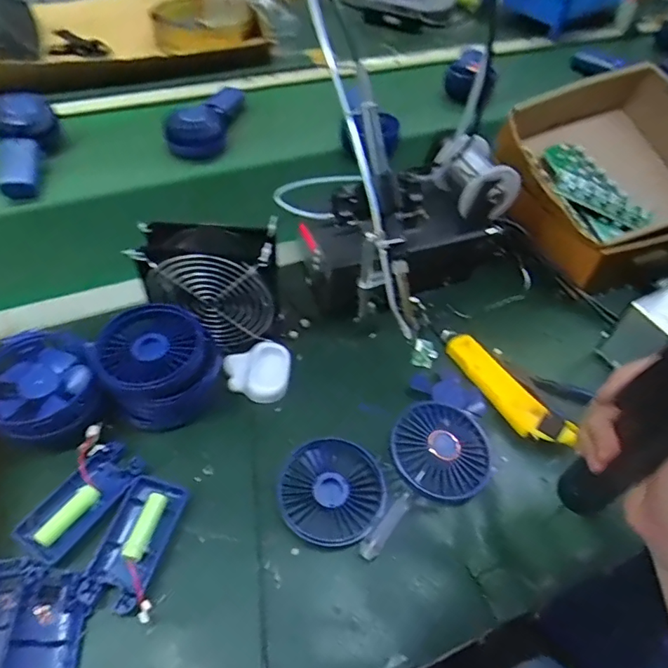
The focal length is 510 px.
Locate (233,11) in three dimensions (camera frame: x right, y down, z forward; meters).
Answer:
(-0.177, -0.566, 0.890)

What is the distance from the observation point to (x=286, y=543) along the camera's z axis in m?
0.40

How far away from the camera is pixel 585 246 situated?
53.7 centimetres

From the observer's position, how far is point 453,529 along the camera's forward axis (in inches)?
15.85

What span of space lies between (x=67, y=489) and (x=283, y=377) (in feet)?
0.65

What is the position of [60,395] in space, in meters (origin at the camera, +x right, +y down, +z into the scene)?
(-0.224, 0.050, 0.415)

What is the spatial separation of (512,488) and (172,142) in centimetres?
62.3

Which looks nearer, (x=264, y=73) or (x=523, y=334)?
(x=523, y=334)

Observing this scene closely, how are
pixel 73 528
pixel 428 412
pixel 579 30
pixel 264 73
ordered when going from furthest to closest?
pixel 579 30, pixel 264 73, pixel 428 412, pixel 73 528

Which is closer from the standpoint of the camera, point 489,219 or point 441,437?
point 441,437

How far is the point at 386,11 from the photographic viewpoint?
3.487ft

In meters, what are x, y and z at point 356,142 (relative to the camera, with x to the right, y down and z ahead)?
(0.017, -0.145, 0.384)

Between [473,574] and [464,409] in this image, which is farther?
[464,409]

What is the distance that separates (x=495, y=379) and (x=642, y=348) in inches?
5.51

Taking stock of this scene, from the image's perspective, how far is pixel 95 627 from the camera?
1.149 feet

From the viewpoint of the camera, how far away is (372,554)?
38.3 centimetres

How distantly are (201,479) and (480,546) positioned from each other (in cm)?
23.2

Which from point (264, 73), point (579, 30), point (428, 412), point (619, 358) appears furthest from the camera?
point (579, 30)

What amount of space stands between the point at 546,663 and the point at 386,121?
0.66 meters

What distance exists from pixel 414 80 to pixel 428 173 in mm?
465

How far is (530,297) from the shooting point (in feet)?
1.88

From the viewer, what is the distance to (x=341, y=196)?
41.0 cm

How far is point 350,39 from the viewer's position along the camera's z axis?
1.13 m
